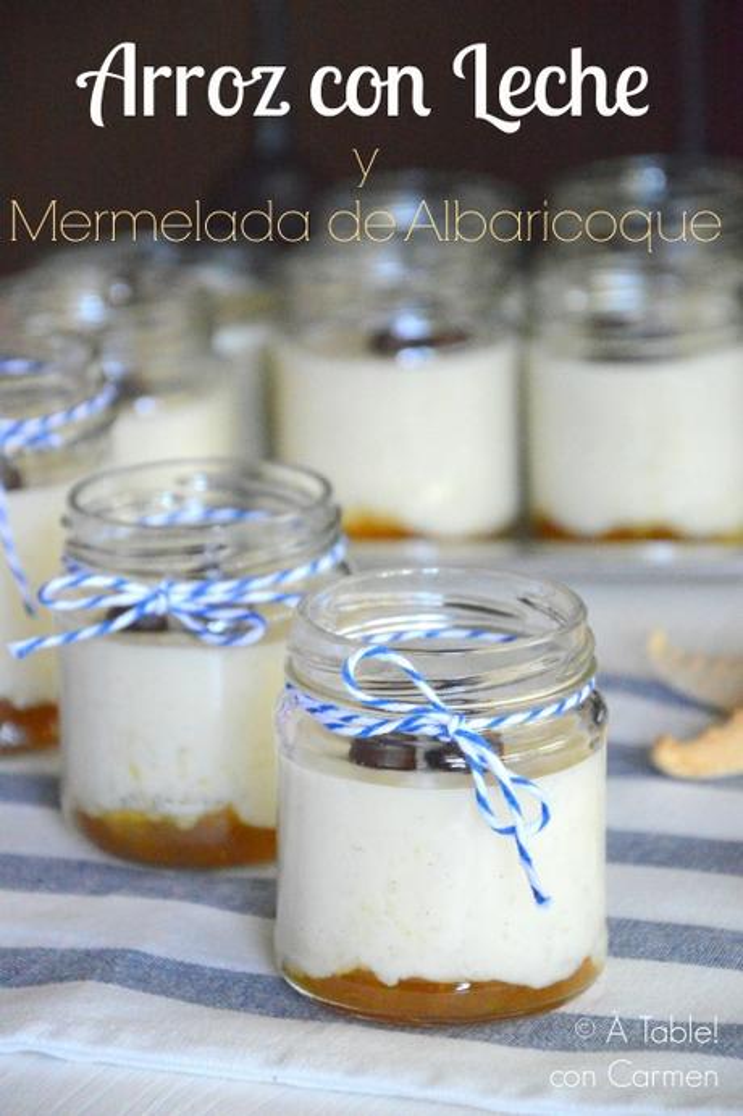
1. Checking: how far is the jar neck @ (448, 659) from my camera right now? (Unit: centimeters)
56.3
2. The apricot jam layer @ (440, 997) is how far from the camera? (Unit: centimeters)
56.1
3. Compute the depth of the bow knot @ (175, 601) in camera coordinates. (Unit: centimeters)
61.8
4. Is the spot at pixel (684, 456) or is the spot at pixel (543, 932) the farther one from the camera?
spot at pixel (684, 456)
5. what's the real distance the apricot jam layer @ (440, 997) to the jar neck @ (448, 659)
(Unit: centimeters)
6.3
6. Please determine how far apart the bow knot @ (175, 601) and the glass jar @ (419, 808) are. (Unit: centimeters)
8.9
